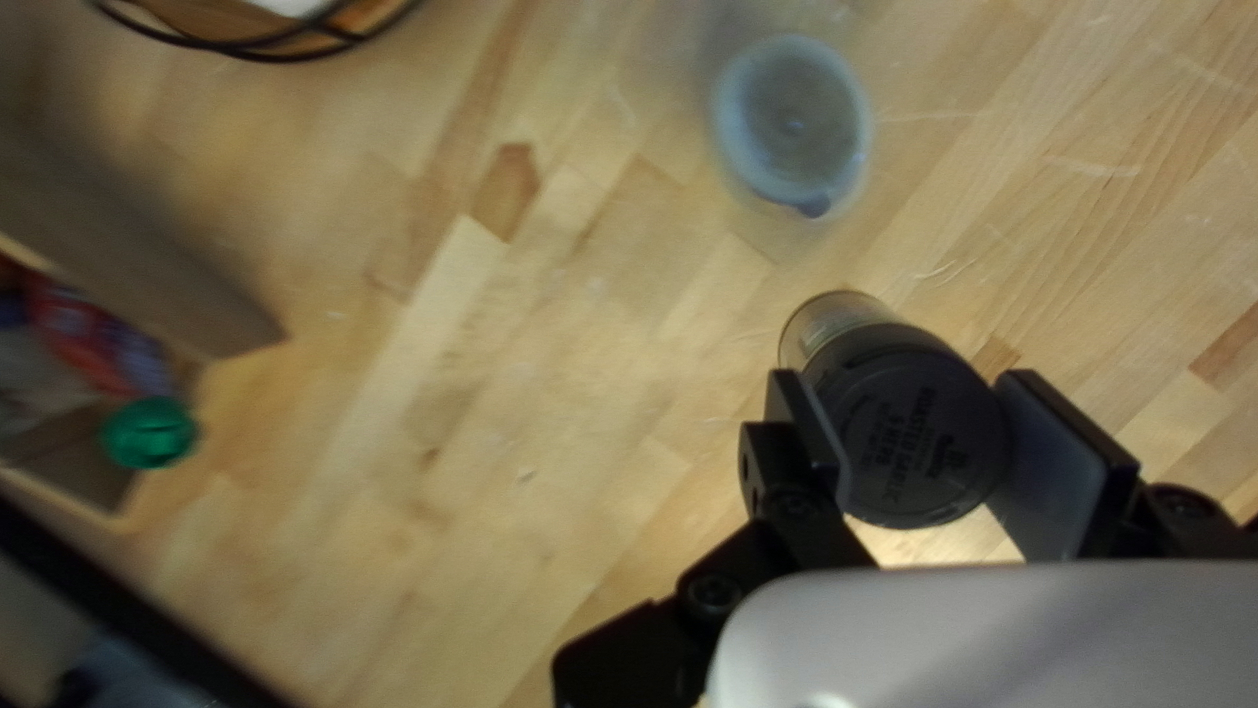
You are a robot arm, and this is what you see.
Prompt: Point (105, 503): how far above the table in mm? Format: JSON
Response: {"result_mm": 50}

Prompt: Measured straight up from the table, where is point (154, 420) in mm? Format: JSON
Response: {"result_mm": 104}

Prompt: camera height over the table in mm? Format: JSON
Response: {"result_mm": 332}

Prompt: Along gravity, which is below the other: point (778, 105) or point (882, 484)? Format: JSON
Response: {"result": "point (778, 105)"}

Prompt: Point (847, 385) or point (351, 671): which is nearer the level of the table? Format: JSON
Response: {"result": "point (351, 671)"}

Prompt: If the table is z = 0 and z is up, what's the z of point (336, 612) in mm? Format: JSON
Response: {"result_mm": 0}

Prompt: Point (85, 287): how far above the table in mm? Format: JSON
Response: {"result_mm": 72}

